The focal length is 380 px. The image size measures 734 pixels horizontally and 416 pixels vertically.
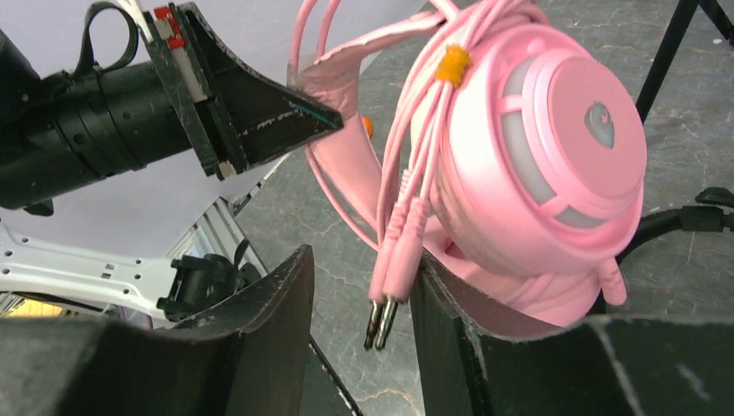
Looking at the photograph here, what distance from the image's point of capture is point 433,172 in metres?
0.128

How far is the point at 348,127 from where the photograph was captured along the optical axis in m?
0.281

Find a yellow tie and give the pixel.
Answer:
(452,62)

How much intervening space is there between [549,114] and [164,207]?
72.9 cm

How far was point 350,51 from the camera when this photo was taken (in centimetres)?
21.2

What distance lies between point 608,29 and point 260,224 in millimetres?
580

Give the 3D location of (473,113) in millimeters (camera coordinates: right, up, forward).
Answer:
(35, 32, 123)

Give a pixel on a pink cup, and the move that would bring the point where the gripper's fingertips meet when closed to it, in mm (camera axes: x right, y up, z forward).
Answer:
[554,147], offset (62, 36, -31)

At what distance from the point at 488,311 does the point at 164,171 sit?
713 millimetres

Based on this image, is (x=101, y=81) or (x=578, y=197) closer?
(x=578, y=197)

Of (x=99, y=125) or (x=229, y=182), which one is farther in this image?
(x=229, y=182)

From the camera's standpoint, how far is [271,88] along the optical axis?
242 millimetres

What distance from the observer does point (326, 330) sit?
47.4 centimetres

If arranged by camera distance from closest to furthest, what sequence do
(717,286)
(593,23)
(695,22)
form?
1. (717,286)
2. (695,22)
3. (593,23)

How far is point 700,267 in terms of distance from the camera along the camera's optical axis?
0.313 m

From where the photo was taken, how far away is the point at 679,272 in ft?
1.045

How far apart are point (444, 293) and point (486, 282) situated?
0.212 feet

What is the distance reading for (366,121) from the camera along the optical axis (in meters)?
0.628

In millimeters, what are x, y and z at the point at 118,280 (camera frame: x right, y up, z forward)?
(-268, -77, 403)
